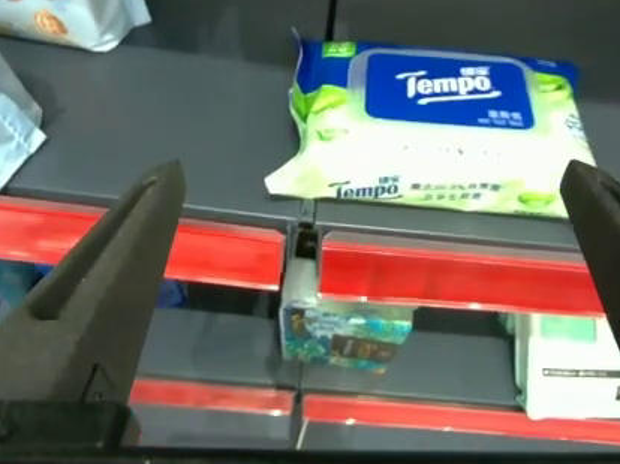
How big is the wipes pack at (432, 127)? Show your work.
Real size ≈ 17.2 cm
Opposite edges: (294, 117), (585, 140)
Apparent size = sqrt((585 - 294)^2 + (140 - 117)^2) = 292 px
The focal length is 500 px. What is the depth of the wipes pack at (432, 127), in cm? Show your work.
Distance = focal length * real size / apparent size = 500 * 17.2 / 292 = 29.5 cm
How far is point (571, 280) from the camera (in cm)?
31.1
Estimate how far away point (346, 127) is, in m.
0.28
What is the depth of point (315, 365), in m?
0.66
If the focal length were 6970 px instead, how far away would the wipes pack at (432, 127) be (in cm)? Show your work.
Distance = focal length * real size / apparent size = 6970 * 17.2 / 292 = 410.6 cm
